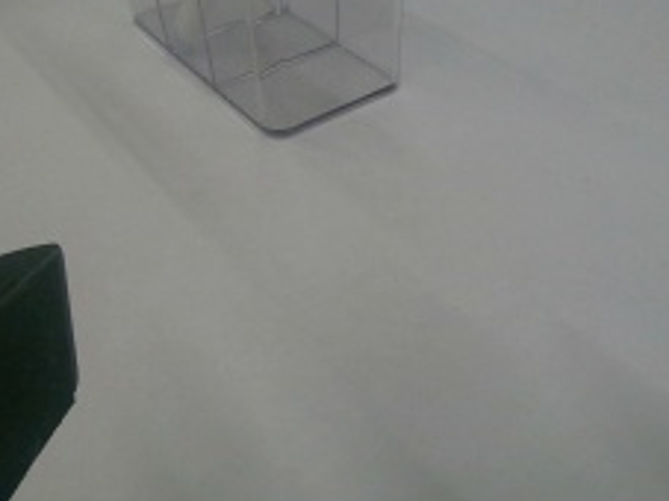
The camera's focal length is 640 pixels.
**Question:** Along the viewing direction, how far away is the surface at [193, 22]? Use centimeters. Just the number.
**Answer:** 23.0

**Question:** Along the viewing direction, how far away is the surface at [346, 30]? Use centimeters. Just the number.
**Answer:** 21.3

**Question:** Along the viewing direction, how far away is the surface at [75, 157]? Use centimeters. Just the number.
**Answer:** 21.6

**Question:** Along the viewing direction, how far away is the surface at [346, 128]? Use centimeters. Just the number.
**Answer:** 22.5

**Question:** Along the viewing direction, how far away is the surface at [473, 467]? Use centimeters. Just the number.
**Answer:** 13.7

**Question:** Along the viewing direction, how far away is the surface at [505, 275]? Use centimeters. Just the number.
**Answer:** 17.5

